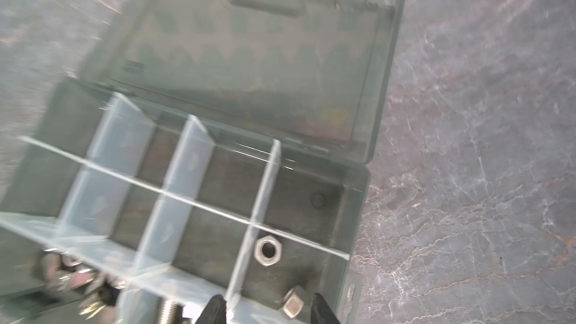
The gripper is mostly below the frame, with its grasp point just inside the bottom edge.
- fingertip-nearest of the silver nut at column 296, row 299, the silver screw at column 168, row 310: the silver nut
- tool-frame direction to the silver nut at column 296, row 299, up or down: down
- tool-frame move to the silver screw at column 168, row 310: left: 3.4 inches, then down: 3.5 inches, then forward: 2.5 inches
